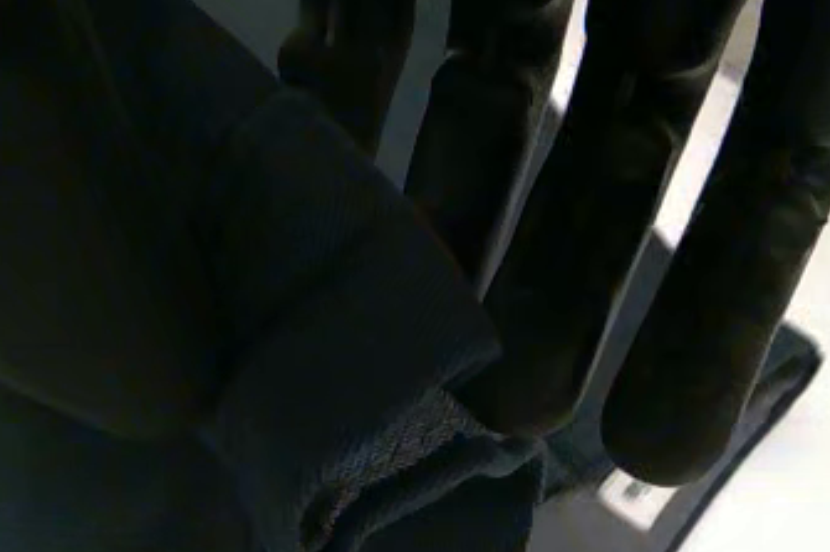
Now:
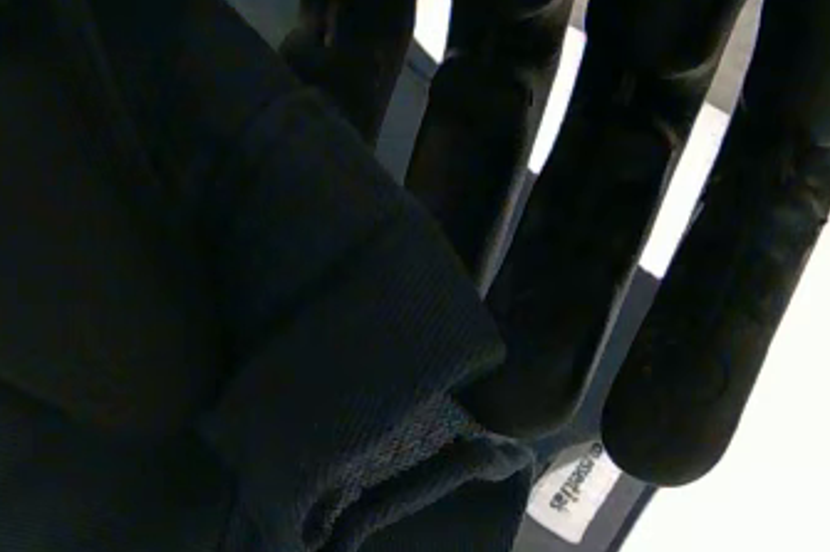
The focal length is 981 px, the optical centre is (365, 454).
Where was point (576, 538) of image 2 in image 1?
[648, 524]
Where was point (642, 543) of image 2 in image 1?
[711, 532]
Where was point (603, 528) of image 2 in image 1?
[675, 516]
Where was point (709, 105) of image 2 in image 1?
hidden
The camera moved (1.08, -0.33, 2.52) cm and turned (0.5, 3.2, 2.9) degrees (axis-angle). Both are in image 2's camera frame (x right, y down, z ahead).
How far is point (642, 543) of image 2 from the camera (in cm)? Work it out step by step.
Match in image 1: (711, 532)
Lens distortion: small
Without the rotation = (711, 532) rotated by (-0.5, -3.2, -2.9) degrees = (654, 523)
Parallax in y = 523 − 543 = -20 px
Pixels from centre = 523 − 454 = 69 px
Depth = (focal length × move down − pixels from centre × move ahead) ÷ parallax = (981 × (-0.33) − 69 × 2.52) ÷ (-20) = (-323.73 − 173.88) ÷ (-20) = -497.61 ÷ (-20) = 24.9 cm
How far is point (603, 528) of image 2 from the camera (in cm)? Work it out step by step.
Match in image 1: (675, 516)
Lens distortion: small
Without the rotation = (675, 516) rotated by (-0.5, -3.2, -2.9) degrees = (619, 509)
Parallax in y = 509 − 528 = -19 px
Pixels from centre = 509 − 454 = 55 px
Depth = (focal length × move down − pixels from centre × move ahead) ÷ parallax = (981 × (-0.33) − 55 × 2.52) ÷ (-19) = (-323.73 − 138.6) ÷ (-19) = -462.33 ÷ (-19) = 24.3 cm
